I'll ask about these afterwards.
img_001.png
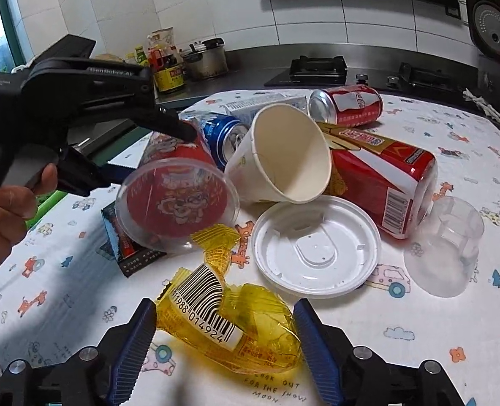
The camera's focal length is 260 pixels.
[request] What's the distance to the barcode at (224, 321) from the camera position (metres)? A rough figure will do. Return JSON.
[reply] {"answer_m": 0.10}
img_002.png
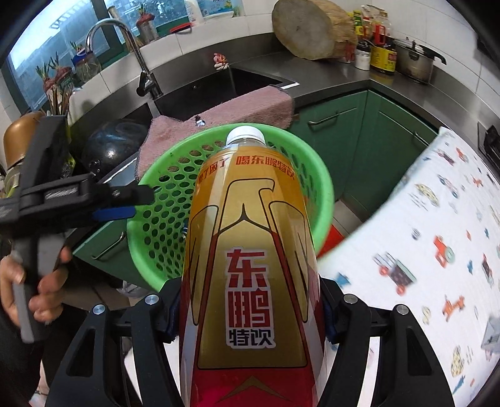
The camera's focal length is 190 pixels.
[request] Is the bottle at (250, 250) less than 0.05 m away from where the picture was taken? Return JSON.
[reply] {"answer": false}
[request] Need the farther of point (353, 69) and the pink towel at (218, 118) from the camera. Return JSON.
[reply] {"answer": "point (353, 69)"}
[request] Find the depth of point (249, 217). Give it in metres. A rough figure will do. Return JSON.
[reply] {"answer_m": 0.08}
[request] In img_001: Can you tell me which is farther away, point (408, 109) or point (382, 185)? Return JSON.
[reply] {"answer": "point (408, 109)"}
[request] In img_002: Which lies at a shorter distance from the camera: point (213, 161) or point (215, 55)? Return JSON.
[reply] {"answer": "point (213, 161)"}
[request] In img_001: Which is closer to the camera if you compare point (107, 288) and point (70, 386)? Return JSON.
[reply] {"answer": "point (70, 386)"}
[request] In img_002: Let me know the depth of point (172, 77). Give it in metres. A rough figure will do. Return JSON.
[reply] {"answer_m": 0.58}
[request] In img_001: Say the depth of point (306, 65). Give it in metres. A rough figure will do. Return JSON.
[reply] {"answer_m": 0.87}
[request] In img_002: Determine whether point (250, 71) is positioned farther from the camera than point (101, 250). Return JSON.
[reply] {"answer": true}
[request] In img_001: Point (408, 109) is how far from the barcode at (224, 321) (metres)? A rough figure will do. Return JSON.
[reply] {"answer_m": 0.56}
